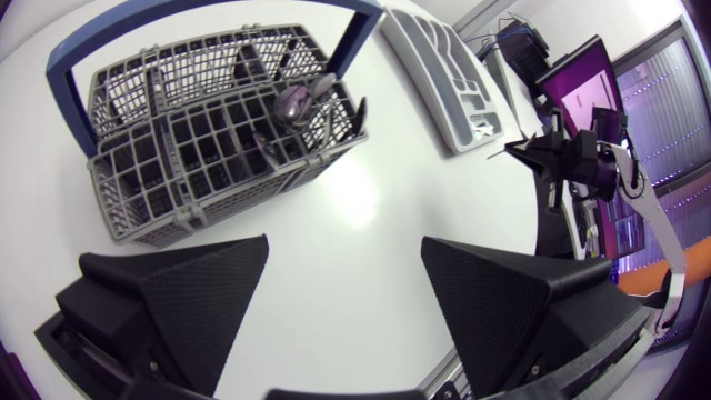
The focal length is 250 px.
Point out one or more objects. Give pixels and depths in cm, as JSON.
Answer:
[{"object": "spoon", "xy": [294, 102], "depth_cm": 17.4}, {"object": "basket", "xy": [168, 157], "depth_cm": 13.7}]

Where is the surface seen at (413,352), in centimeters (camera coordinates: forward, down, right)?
(30.0, 25.4, 10.2)

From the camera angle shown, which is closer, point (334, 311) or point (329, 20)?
point (334, 311)

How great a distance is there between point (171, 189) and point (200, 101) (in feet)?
0.219

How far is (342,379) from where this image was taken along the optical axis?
24.5 centimetres

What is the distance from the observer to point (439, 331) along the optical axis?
331mm

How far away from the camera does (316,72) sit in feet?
0.703

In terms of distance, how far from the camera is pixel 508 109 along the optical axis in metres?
0.748

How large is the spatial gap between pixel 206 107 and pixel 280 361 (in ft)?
0.874

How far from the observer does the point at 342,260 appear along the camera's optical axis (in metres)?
0.299

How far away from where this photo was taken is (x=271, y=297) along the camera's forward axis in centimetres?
24.7

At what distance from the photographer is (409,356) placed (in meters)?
0.295

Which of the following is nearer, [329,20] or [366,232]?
[366,232]

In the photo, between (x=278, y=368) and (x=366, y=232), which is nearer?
(x=278, y=368)

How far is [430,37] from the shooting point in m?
0.538

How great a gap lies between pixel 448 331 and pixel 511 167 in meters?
0.499

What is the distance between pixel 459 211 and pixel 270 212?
33.4 centimetres

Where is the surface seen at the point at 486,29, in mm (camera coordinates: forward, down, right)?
(1097, -879, 817)
